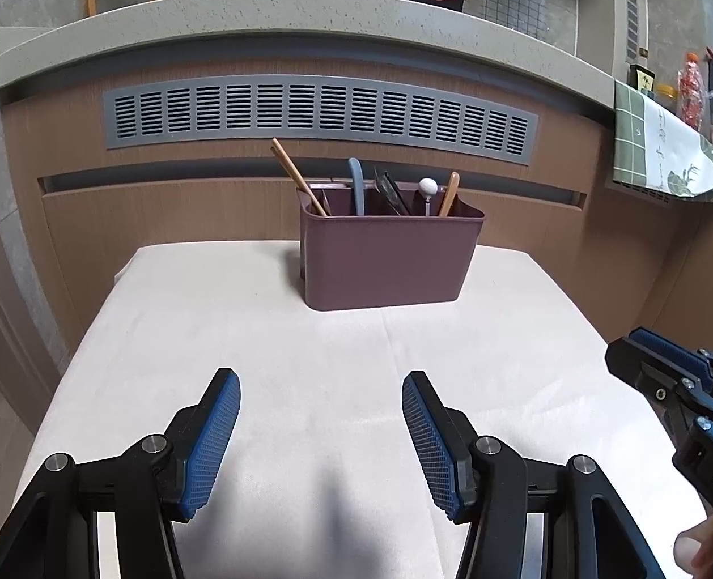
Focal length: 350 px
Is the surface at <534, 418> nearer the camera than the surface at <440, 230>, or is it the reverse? the surface at <534, 418>
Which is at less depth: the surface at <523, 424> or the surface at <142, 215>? the surface at <523, 424>
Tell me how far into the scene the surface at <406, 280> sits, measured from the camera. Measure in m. 0.361 meters
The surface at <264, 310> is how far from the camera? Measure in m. 0.346 meters
